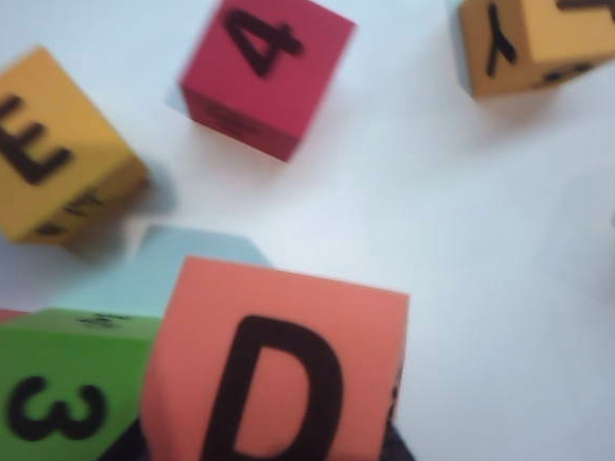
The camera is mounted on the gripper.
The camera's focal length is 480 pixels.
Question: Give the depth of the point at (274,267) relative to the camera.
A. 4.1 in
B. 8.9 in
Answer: B

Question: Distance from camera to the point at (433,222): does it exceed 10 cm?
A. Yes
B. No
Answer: A

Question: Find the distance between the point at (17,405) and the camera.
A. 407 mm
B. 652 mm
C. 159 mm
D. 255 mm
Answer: C

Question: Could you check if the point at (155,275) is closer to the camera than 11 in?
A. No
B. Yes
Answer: B

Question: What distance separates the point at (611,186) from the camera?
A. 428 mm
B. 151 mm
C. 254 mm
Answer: C

